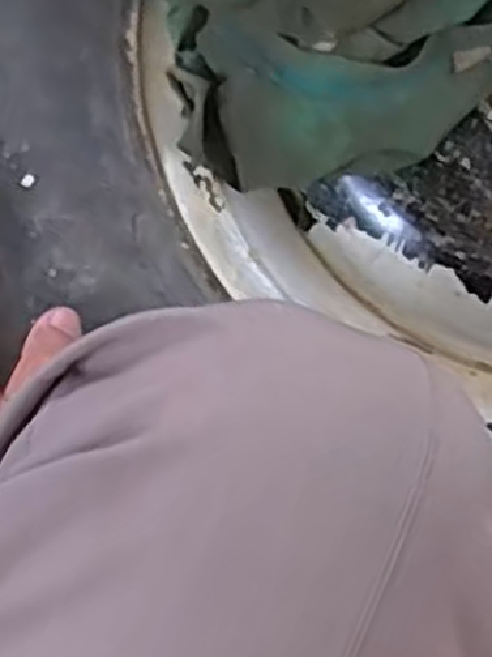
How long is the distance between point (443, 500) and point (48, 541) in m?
0.09

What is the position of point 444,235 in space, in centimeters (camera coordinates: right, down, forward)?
(9.6, -4.5, 48.0)

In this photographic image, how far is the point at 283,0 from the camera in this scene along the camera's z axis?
1.457 feet

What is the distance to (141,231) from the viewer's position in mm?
467

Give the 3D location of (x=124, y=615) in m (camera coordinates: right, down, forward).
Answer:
(-0.027, 0.064, 0.231)

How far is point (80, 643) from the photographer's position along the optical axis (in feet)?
0.77

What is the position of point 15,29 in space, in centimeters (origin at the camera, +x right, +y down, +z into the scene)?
(-10.7, -13.9, 46.9)

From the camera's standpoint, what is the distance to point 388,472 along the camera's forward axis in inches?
9.19

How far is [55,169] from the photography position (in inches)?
18.19

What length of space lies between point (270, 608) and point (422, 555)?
37mm

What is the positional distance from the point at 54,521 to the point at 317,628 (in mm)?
67

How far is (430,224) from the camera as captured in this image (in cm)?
48.2

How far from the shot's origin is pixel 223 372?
9.58 inches

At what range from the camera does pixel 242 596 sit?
0.745 feet

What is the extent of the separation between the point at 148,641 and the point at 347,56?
0.31 metres

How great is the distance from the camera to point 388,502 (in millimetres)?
232

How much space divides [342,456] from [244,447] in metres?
0.02

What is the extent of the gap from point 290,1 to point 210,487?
11.05 inches
